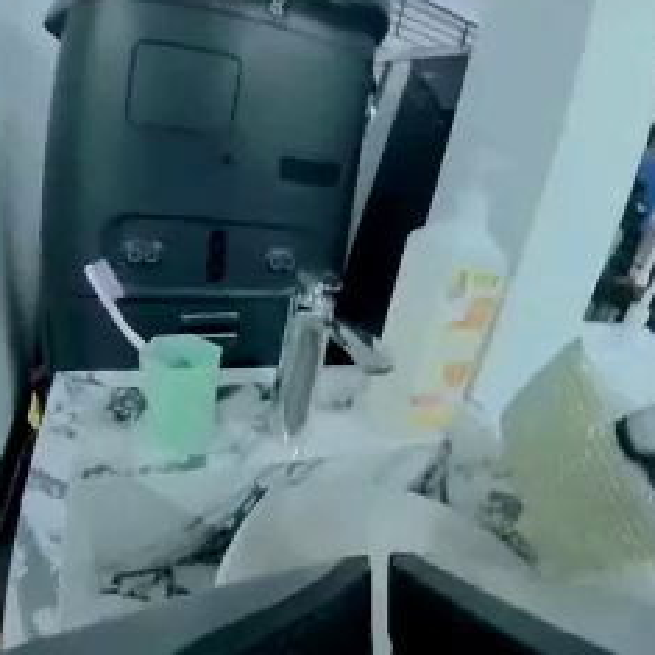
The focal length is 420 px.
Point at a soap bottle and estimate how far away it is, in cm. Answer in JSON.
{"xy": [452, 268], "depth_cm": 38.9}
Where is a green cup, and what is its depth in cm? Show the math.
Location: (179, 366)
Endpoints: (179, 335), (179, 455)
Size in the image = 455 - 335 = 120 px
Real size ≈ 10.8 cm
Distance = focal length * real size / size in the image = 420 * 10.8 / 120 = 37.8 cm
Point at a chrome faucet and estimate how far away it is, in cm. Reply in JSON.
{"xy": [316, 321], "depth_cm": 37.0}
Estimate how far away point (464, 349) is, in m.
0.438
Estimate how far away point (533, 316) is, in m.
0.623
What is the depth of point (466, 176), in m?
0.650
